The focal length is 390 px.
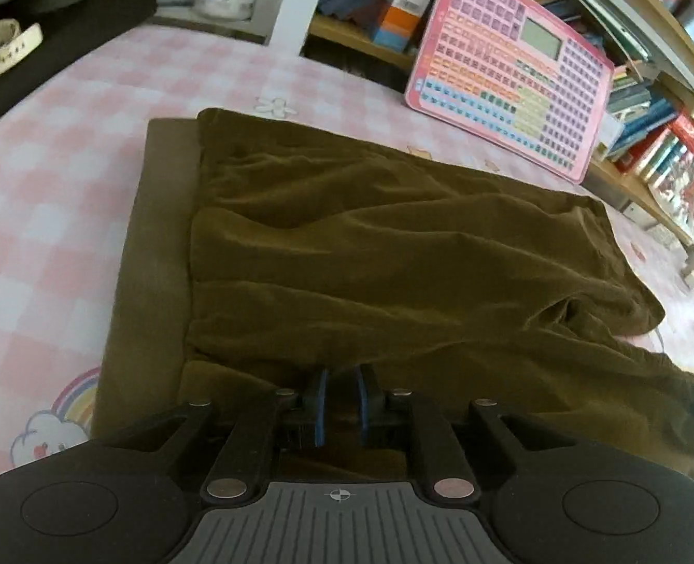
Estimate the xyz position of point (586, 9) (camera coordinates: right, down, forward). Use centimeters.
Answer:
(33.4, -37.7, 35.8)

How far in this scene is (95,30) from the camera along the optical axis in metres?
0.268

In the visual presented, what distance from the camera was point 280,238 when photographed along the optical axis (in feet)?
0.582

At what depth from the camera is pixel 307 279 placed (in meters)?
0.168

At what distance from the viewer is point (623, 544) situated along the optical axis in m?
0.037

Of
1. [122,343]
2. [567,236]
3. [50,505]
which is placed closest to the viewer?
[50,505]

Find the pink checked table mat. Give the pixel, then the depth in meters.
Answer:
(30, 194), 0.165 meters

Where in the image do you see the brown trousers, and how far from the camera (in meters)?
[393,256], 0.187 meters

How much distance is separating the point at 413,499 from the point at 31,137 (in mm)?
298

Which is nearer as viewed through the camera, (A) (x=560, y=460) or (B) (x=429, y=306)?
(A) (x=560, y=460)

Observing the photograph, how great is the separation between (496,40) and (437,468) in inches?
19.33

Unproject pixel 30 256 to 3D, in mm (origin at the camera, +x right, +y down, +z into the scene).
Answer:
(-159, -13, 146)

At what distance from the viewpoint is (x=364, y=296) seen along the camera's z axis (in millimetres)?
177

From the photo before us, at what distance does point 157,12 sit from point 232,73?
0.786 ft

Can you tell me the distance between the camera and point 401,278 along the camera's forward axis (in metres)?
0.186

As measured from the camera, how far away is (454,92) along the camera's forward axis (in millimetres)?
407

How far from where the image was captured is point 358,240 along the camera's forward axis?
186 mm

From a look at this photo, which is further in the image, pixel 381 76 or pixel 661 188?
pixel 661 188

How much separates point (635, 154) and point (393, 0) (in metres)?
0.532
